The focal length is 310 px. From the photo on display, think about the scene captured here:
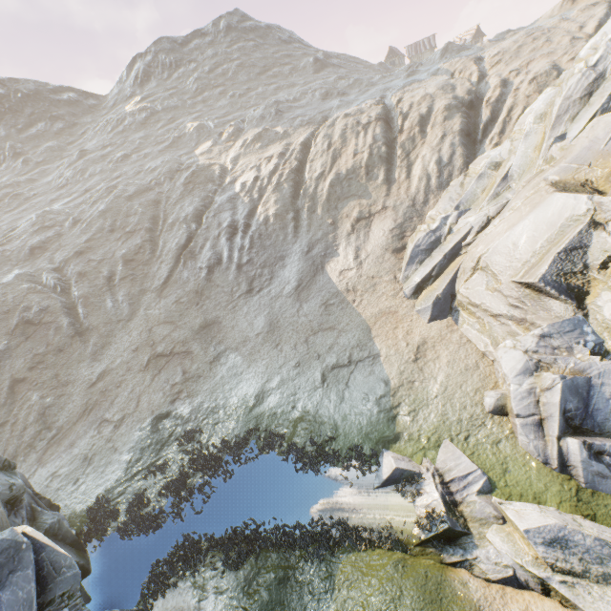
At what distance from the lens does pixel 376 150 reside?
28688 mm

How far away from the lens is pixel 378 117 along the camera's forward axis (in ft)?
105

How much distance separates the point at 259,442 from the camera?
1455 cm

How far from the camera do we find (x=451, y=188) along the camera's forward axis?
21969 mm

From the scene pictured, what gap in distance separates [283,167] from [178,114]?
46.6m

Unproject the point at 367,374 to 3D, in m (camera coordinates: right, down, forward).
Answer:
(3.11, 3.50, 15.43)

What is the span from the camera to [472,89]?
28625 mm

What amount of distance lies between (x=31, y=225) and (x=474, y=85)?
54294mm

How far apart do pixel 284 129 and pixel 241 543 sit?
46939mm

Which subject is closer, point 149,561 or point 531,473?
point 531,473

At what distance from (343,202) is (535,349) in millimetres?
19745

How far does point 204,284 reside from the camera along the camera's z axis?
25.9 metres

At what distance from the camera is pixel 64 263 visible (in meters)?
31.0

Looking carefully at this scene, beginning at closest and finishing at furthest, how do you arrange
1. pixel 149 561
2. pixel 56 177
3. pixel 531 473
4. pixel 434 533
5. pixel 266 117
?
1. pixel 434 533
2. pixel 531 473
3. pixel 149 561
4. pixel 266 117
5. pixel 56 177

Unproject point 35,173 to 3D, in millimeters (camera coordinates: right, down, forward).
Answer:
(-52583, -25779, 59562)

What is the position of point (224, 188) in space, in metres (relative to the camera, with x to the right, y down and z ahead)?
(-9.18, -13.30, 34.75)

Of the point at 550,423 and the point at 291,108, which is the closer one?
the point at 550,423

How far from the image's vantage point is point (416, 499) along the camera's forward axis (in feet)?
33.3

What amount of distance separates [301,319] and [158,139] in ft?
180

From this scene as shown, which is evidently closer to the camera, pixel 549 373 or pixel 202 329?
pixel 549 373

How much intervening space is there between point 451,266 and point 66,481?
939 inches

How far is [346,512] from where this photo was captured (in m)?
10.7

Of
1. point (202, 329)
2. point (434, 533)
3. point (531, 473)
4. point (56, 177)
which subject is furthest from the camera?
point (56, 177)
